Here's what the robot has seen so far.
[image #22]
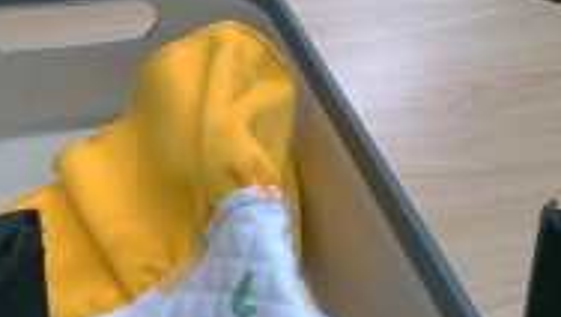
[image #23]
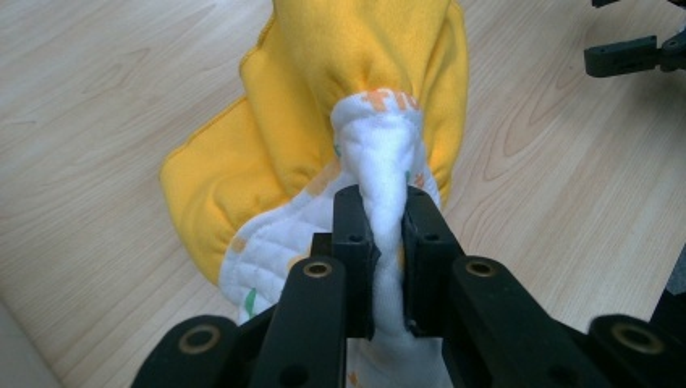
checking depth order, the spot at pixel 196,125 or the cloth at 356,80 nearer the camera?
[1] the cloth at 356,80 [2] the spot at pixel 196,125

[1] the cloth at 356,80

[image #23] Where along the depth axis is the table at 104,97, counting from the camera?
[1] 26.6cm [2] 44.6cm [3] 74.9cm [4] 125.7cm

[1] 26.6cm

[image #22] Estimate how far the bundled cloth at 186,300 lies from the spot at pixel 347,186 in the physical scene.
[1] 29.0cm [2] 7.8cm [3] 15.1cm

[2] 7.8cm

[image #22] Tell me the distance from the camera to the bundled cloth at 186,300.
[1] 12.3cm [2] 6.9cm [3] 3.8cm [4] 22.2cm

[4] 22.2cm

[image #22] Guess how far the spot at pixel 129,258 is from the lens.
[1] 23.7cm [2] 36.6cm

[1] 23.7cm

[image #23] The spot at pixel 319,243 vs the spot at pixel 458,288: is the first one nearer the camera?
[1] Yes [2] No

[2] No

